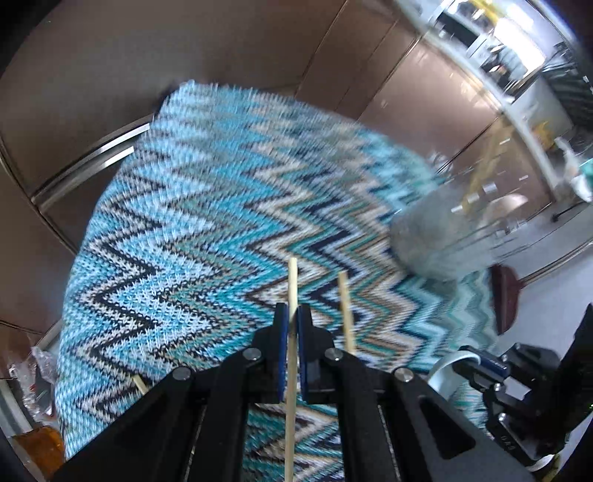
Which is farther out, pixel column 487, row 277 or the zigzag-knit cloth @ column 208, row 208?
Pixel column 487, row 277.

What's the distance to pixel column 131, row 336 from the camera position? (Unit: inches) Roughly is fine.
Around 5 inches.

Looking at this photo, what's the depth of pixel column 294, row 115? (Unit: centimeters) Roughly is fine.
Around 28 centimeters.

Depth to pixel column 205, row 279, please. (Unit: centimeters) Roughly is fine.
Around 16 centimeters.

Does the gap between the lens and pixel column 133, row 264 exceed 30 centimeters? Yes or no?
No.

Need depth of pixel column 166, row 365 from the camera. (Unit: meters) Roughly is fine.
Around 0.12 meters.

